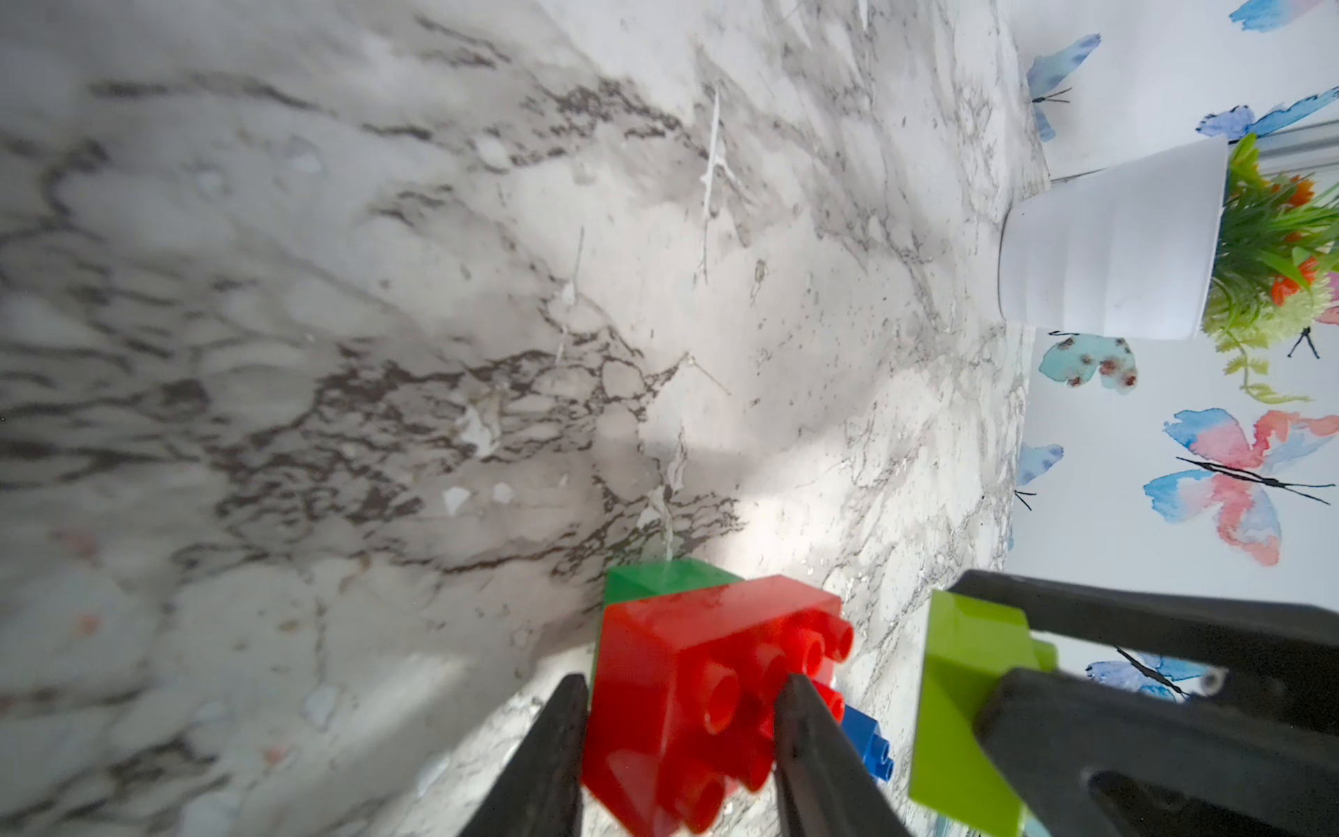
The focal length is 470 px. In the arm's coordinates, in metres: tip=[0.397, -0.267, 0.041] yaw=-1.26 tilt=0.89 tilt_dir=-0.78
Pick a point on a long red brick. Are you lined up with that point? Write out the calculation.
Long red brick: at (697, 651)
Going straight down, the gripper lands at: (675, 693)
Gap right in the image ≈ -0.011 m (measured parallel to the ground, though from here the point appears right of the landing spot)
Gap up in the image ≈ 0.018 m
Image right, in the arm's axes = (cos(yaw), sin(yaw)) = (cos(-1.26), sin(-1.26)) = (0.306, -0.952)
Image up, in the arm's axes = (-sin(yaw), cos(yaw)) = (0.952, 0.306)
Move = gap right * image right + gap up * image up = -0.011 * (0.306, -0.952) + 0.018 * (0.952, 0.306) = (0.014, 0.016) m
Target = tip + move = (0.397, -0.267) + (0.014, 0.016) = (0.411, -0.251) m
Distance to move = sqrt(0.014^2 + 0.016^2) = 0.021 m
Lined up (within 0.02 m)? 0.021 >= 0.02, so no
